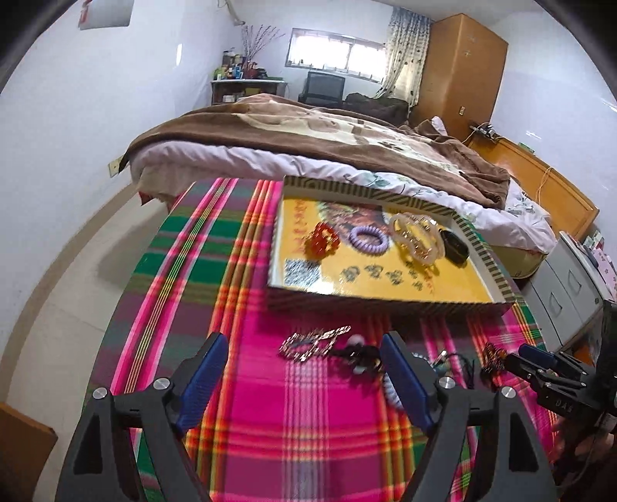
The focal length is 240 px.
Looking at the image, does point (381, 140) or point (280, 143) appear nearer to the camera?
point (280, 143)

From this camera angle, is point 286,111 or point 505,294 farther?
point 286,111

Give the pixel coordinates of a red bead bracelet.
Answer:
[322, 239]

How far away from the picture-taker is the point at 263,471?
117mm

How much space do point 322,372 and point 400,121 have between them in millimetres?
2689

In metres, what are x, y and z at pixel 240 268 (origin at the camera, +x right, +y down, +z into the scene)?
(-0.070, -0.002, 0.247)

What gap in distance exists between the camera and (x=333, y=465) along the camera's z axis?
0.414ft

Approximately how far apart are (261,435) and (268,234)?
0.743 feet

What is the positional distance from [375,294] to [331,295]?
7.2 cm

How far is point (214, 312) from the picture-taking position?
0.20 m

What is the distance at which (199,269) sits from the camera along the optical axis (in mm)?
237

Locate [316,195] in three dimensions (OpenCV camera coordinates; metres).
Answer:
(0.017, -0.121, 0.372)

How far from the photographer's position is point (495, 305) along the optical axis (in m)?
0.22

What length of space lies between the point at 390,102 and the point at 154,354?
2.85 meters

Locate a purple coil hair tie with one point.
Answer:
(369,239)

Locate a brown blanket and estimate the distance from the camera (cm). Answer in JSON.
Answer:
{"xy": [309, 131], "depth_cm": 89.2}

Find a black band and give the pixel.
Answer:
(455, 247)

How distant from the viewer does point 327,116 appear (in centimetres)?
131.5

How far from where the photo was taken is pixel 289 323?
210 millimetres

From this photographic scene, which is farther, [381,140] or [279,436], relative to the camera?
[381,140]

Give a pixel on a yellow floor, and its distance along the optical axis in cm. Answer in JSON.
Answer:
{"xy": [390, 288], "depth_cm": 25.5}

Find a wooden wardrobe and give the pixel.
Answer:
(459, 73)

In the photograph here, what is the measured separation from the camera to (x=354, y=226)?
33.0 centimetres
